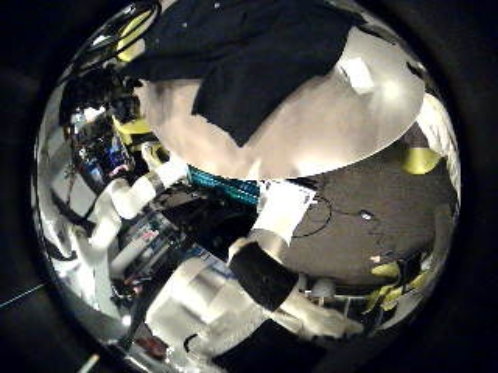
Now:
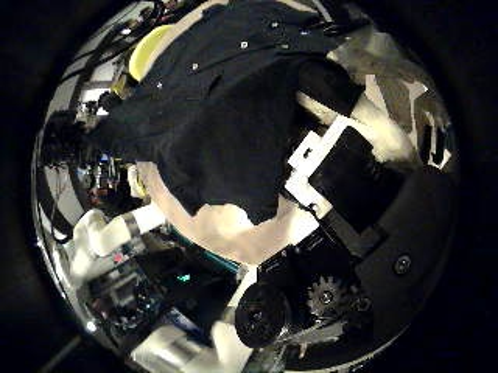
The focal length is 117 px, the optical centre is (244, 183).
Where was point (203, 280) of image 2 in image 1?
[225, 214]
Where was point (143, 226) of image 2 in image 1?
[167, 179]
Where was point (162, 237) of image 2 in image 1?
[185, 189]
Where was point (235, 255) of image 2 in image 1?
[252, 172]
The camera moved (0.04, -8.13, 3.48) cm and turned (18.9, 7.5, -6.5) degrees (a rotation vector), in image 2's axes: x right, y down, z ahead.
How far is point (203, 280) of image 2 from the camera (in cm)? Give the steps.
In image 1: (225, 214)
Lens distortion: too large to triangulate
Estimated depth ≈ 29.2 cm
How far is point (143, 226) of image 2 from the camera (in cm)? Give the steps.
In image 1: (167, 179)
Lens distortion: too large to triangulate
Estimated depth ≈ 32.6 cm
